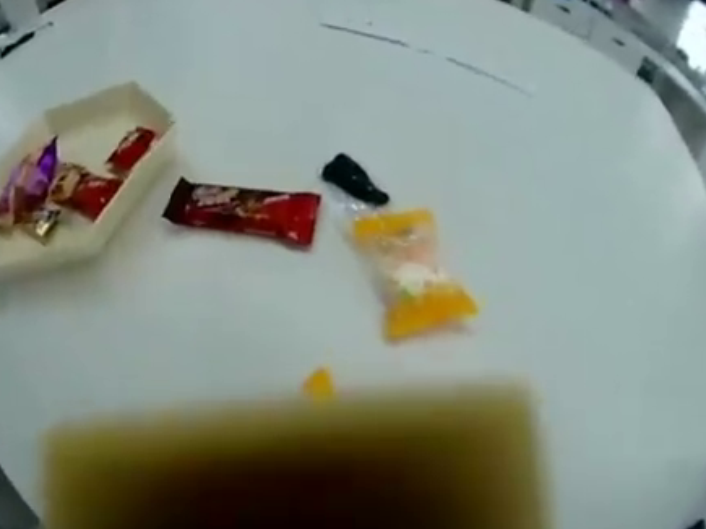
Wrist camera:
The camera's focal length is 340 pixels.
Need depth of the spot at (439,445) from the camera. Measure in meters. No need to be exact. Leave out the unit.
0.13
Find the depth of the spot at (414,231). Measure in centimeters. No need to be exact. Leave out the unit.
20
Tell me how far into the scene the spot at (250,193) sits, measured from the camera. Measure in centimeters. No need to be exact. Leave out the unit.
20
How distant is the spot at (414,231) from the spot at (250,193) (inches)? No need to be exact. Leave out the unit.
4
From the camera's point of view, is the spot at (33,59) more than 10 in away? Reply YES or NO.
YES
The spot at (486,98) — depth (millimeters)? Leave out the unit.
321
